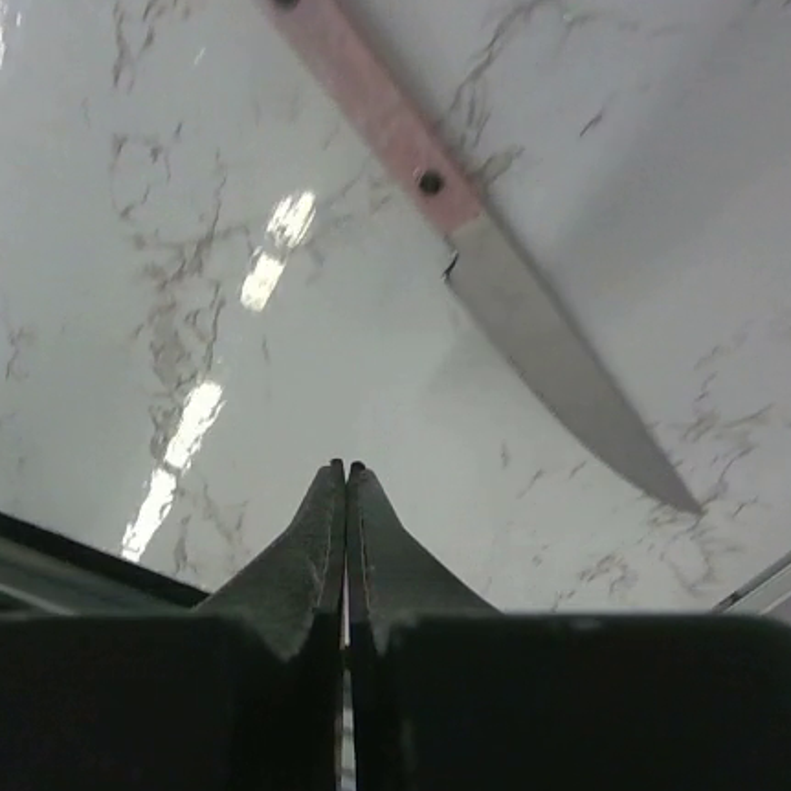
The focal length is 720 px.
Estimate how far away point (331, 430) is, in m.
0.203
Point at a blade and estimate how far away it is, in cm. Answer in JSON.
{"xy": [496, 283], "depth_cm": 17.2}
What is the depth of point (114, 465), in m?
0.216
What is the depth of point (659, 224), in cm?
16.1
